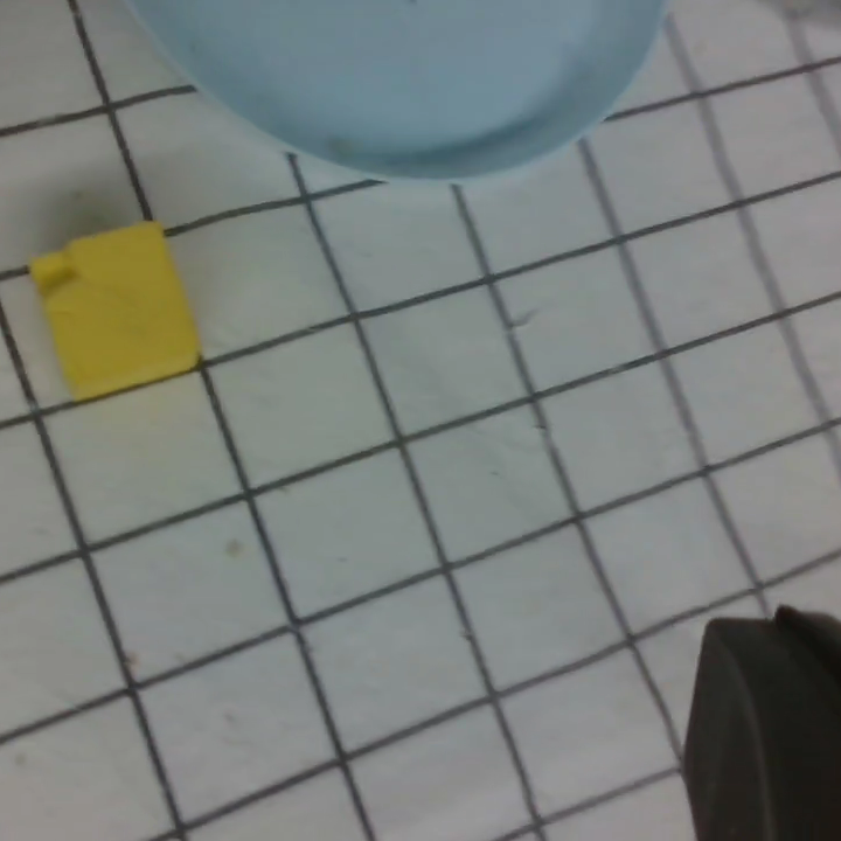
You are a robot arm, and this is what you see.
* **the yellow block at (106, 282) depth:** 28 cm.
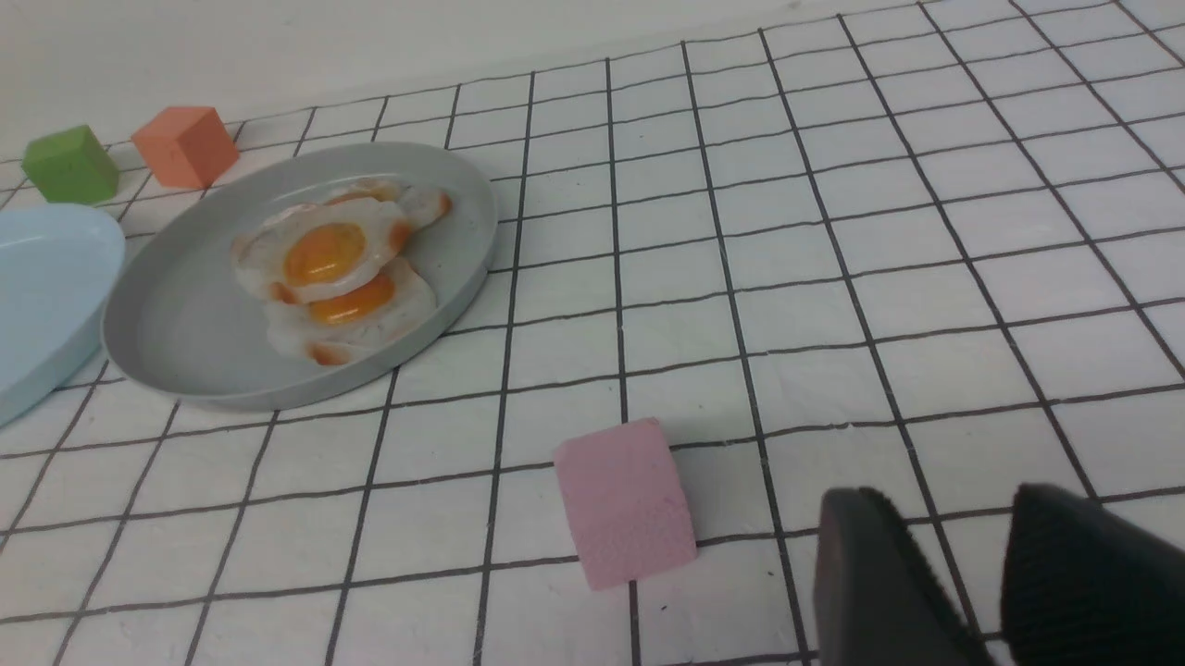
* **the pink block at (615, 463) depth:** 25 cm.
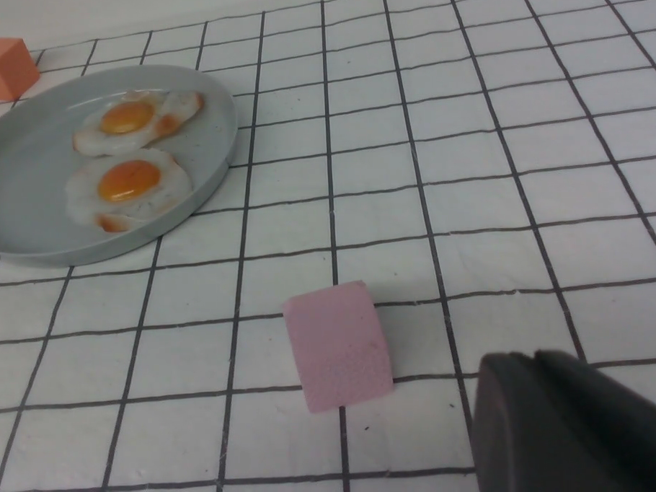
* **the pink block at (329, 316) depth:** 25 cm.
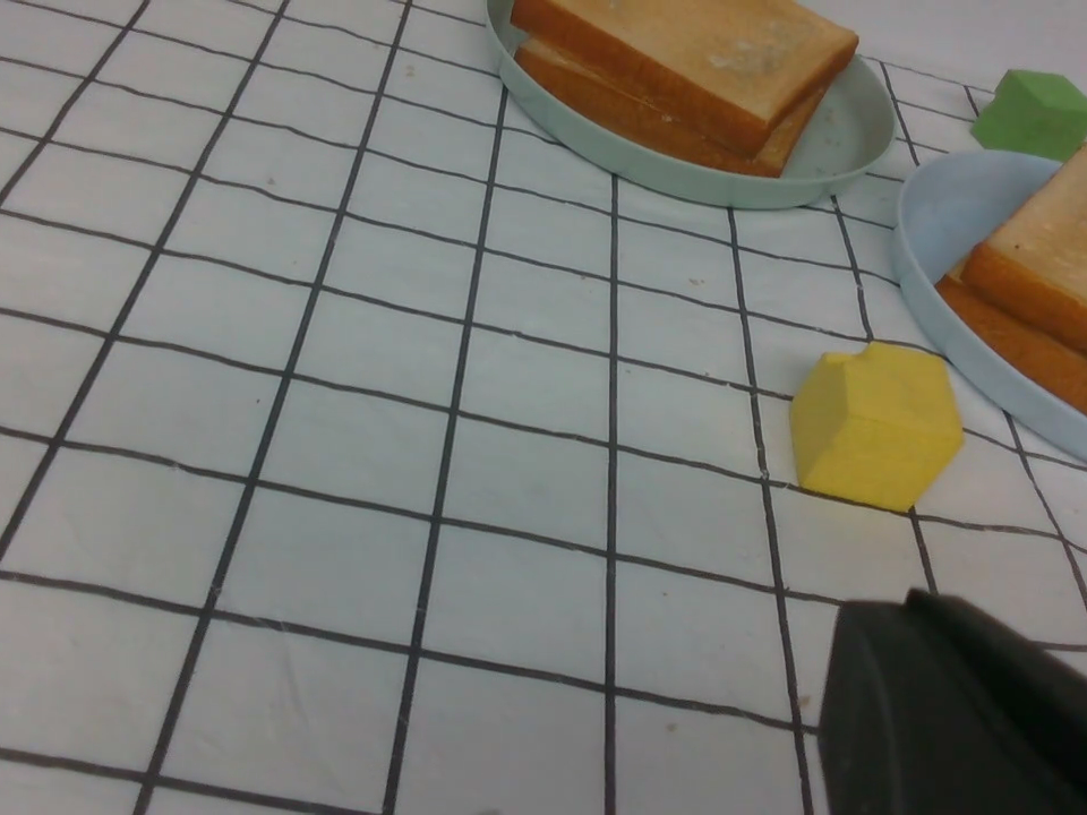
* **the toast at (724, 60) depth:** 42 cm.
